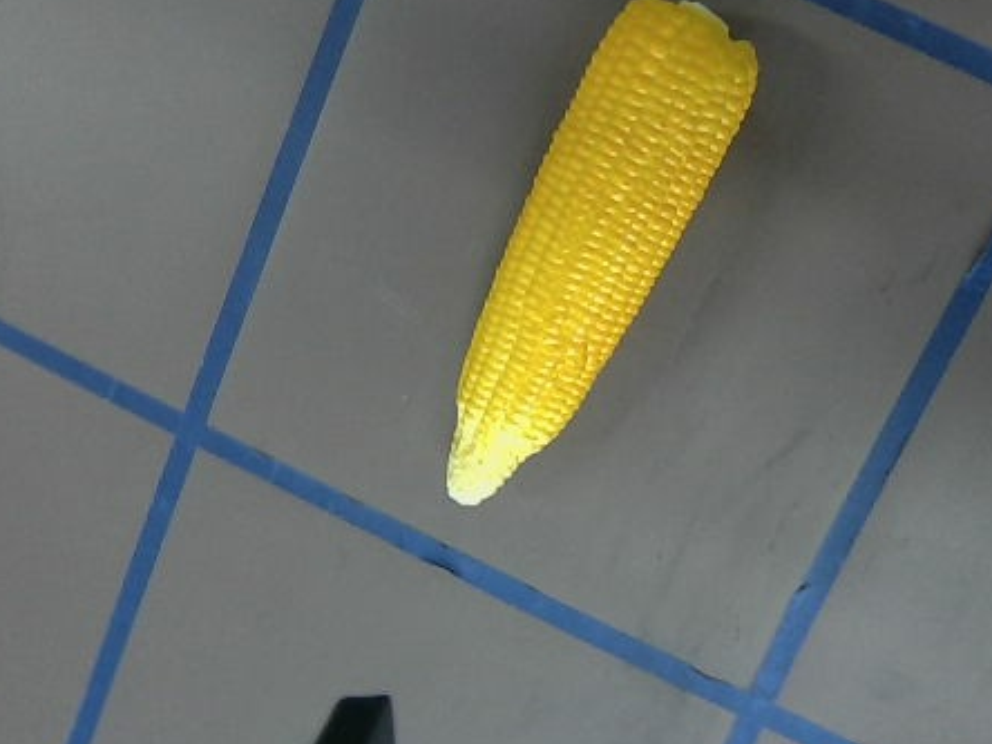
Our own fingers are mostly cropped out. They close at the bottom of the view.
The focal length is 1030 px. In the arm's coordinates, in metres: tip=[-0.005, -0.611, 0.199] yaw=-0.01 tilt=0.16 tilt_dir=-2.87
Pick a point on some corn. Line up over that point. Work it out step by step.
Corn: at (646, 130)
Going straight down, the gripper lands at: (749, 418)
Error right in the picture ≈ -0.031 m
Error up in the picture ≈ 0.099 m
Picture right, in the arm's axes = (cos(yaw), sin(yaw)) = (cos(-0.01), sin(-0.01)) = (1.000, -0.010)
Picture up, in the arm's axes = (-sin(yaw), cos(yaw)) = (0.010, 1.000)
Move = error right × picture right + error up × picture up = -0.031 × (1.000, -0.010) + 0.099 × (0.010, 1.000) = (-0.030, 0.099) m
Goal = tip + move = (-0.005, -0.611) + (-0.030, 0.099) = (-0.035, -0.512) m
Distance to move = √((-0.030)² + 0.099²) = 0.103 m
Lined up already (within 0.02 m)? 0.103 ≥ 0.02, so no
